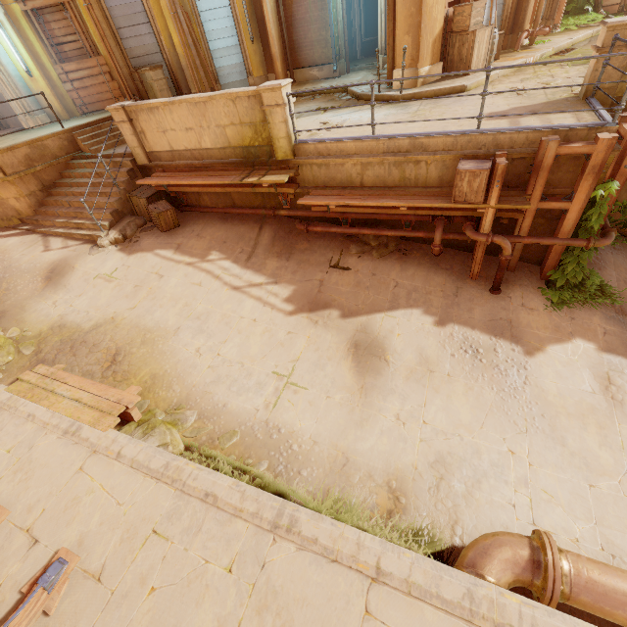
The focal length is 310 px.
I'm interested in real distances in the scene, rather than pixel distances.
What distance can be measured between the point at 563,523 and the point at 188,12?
17.4 metres

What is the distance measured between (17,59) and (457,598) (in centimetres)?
1767

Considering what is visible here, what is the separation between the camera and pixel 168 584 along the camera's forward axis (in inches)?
132

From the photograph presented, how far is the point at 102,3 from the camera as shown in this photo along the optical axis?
419 inches

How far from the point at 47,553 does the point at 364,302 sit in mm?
6399

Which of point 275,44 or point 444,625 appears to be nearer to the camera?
point 444,625

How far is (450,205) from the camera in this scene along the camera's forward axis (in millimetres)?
6266

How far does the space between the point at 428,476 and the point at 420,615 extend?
2.15 meters

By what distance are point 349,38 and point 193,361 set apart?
47.8 ft

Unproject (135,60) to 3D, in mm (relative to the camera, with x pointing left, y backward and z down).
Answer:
(6704, -11820, -9549)

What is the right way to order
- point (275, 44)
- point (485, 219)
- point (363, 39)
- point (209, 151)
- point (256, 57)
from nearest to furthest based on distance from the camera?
1. point (485, 219)
2. point (209, 151)
3. point (275, 44)
4. point (256, 57)
5. point (363, 39)

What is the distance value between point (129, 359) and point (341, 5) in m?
13.8

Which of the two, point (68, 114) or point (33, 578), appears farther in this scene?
point (68, 114)

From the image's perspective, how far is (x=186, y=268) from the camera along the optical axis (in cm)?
816

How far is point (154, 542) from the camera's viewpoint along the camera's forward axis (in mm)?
3648

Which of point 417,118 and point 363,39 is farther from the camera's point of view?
point 363,39

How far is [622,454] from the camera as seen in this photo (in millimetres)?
5004

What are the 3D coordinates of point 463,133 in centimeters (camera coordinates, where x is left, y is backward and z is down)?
(-291, -606, -347)

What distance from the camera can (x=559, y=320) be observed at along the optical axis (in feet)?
21.4

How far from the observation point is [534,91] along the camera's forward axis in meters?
7.39

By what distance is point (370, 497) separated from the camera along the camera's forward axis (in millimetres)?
4621

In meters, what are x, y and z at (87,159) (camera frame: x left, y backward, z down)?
(7.33, -10.17, -5.01)

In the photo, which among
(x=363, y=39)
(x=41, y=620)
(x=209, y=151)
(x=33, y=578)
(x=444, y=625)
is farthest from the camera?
(x=363, y=39)
